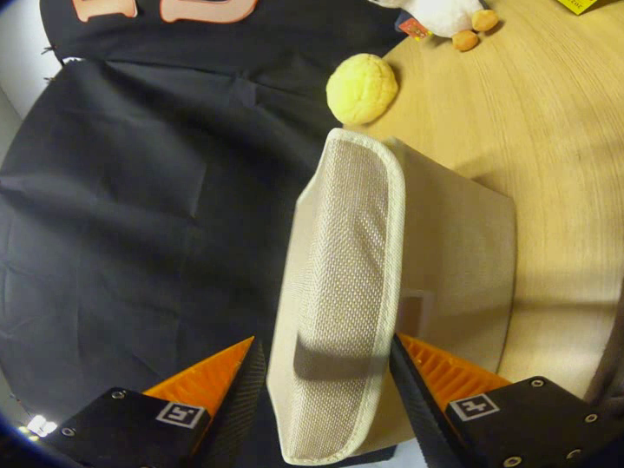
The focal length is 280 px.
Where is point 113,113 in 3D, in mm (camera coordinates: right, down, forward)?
(-823, -552, 852)

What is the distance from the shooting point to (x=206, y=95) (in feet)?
3.278

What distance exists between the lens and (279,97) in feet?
3.342

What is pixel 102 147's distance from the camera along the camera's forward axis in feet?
2.726

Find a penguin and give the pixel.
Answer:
(434, 1)

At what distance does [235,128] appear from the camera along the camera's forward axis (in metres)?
1.062

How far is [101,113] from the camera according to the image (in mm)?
828

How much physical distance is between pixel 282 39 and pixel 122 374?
137.9cm

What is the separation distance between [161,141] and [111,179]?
0.844 feet

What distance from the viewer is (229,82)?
97.2 centimetres

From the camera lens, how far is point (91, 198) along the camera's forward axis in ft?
2.616

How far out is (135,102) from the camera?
879 millimetres

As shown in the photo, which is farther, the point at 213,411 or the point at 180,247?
the point at 180,247

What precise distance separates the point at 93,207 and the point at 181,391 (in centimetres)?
103.8

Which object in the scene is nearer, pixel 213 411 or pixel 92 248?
pixel 213 411

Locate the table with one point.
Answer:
(581, 99)

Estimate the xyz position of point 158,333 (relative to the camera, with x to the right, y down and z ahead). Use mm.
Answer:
(-528, 397, 822)

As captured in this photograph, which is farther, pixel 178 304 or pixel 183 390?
pixel 178 304

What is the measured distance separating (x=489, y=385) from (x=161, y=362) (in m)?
1.036

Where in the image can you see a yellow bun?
(362, 88)

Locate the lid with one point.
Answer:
(343, 290)

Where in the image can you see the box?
(459,247)
